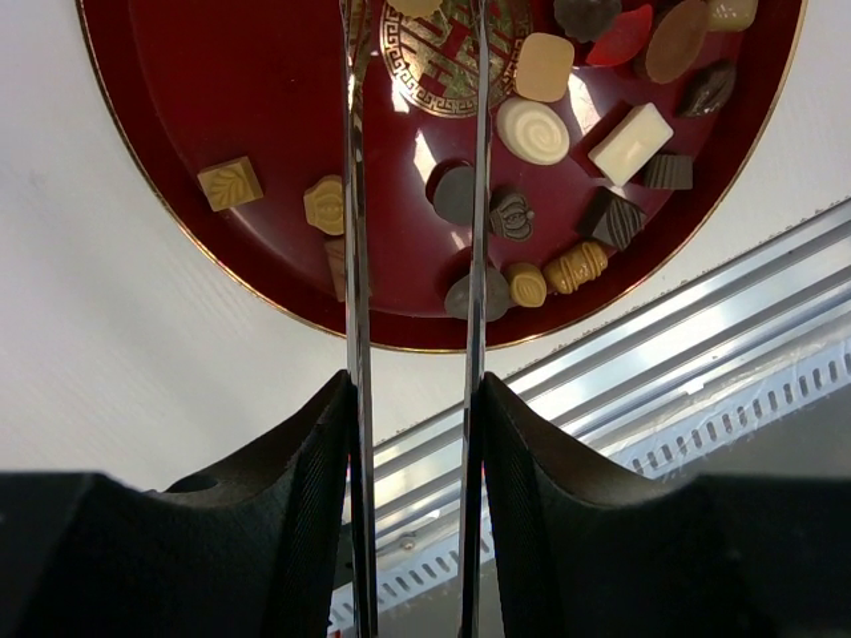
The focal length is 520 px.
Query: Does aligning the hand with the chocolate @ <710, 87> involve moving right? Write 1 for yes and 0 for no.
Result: 1
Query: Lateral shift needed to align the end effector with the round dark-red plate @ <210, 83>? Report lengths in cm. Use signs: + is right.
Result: -9.2
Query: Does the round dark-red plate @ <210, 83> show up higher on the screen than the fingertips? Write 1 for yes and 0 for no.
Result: 1
